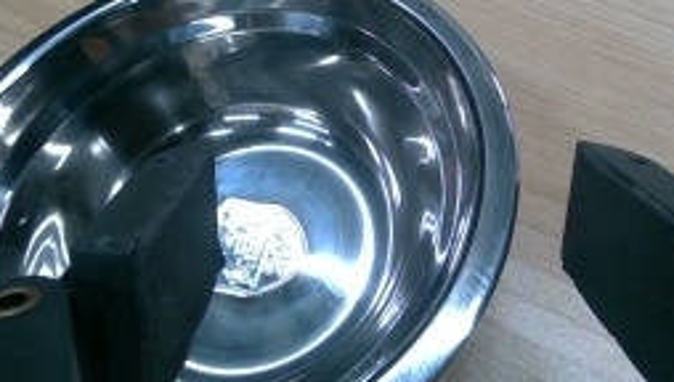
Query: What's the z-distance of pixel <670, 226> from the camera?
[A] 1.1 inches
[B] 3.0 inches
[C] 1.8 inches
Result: [B] 3.0 inches
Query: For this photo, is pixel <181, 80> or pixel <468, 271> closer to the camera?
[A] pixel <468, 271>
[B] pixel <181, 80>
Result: [A] pixel <468, 271>
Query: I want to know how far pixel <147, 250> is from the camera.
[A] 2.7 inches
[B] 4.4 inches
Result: [A] 2.7 inches
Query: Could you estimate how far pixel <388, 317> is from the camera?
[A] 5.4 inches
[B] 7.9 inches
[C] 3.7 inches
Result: [A] 5.4 inches
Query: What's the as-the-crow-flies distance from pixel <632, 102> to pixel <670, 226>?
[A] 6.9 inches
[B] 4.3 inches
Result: [B] 4.3 inches
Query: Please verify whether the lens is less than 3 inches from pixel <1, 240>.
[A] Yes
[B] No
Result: [B] No
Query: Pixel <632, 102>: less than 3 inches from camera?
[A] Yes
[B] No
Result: [B] No
